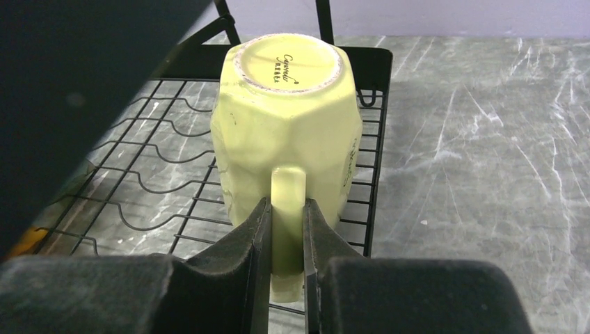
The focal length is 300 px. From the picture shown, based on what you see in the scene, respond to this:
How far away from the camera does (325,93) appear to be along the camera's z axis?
0.122m

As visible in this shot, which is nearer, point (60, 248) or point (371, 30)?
point (60, 248)

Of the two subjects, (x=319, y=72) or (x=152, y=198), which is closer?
(x=319, y=72)

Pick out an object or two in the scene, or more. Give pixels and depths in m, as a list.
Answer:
- pale yellow mug [286,119]: 0.116 m

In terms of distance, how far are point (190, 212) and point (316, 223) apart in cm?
20.1

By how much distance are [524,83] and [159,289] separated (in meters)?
0.398

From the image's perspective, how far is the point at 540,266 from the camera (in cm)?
21.4

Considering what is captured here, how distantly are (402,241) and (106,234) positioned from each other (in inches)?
10.53

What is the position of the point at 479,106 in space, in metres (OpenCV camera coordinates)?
(0.185, -0.061, 0.310)

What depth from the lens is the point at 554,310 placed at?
0.648 ft

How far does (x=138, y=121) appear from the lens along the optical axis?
37.0 centimetres

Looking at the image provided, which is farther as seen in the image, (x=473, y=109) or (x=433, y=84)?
(x=433, y=84)

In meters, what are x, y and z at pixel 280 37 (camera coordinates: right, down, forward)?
(-0.010, -0.061, 0.143)

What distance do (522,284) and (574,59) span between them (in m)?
0.277

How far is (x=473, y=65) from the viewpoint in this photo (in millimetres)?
348

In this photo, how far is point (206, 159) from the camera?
1.030 ft

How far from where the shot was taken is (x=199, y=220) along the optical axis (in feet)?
0.883

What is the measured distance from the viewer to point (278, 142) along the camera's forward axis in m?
0.122
